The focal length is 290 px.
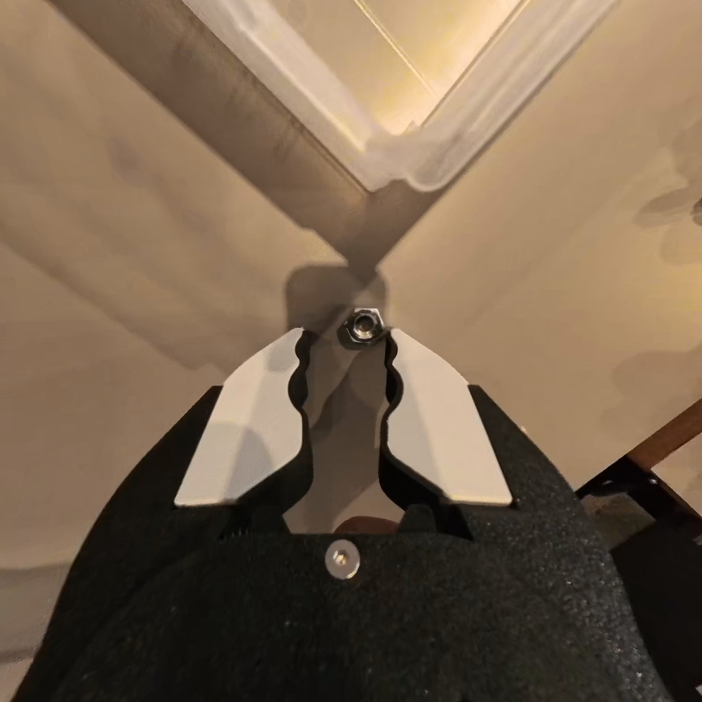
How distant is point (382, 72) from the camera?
112mm

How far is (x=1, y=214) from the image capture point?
0.420 ft

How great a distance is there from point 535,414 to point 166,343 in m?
0.199

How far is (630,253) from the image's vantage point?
13.5 cm

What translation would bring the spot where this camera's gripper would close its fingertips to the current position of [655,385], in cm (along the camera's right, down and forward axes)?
(16.4, 2.7, 1.3)

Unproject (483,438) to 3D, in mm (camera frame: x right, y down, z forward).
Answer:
(34, 23, 76)

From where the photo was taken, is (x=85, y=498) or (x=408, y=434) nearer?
(x=408, y=434)

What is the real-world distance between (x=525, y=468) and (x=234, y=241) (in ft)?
0.449

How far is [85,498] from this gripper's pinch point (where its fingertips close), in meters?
0.190

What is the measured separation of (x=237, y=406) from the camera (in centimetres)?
8.5

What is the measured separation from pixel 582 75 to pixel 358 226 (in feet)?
0.332

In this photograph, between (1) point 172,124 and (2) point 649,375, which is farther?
(2) point 649,375

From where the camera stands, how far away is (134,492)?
64 millimetres

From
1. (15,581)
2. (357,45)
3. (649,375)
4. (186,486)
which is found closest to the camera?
(186,486)

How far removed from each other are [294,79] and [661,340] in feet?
0.679

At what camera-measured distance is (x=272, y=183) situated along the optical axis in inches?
4.93

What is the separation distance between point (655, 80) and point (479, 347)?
121mm

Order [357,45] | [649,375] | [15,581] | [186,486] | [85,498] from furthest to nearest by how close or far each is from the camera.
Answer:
[15,581]
[85,498]
[649,375]
[357,45]
[186,486]

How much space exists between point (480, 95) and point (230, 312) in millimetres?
138

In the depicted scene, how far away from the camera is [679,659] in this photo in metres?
0.185

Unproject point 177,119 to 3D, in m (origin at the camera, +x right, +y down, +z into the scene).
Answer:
(-0.069, -0.092, 0.117)

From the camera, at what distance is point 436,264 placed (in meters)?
0.137

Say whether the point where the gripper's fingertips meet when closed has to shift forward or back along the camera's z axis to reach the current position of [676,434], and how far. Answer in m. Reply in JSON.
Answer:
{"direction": "forward", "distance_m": 0.025}

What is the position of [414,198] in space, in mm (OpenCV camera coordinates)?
(27, -66, 127)

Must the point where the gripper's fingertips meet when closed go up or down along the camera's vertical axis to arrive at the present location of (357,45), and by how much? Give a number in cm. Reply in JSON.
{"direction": "up", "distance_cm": 10.6}

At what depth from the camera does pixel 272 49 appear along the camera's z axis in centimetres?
11.0

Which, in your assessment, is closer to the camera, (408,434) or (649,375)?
(408,434)
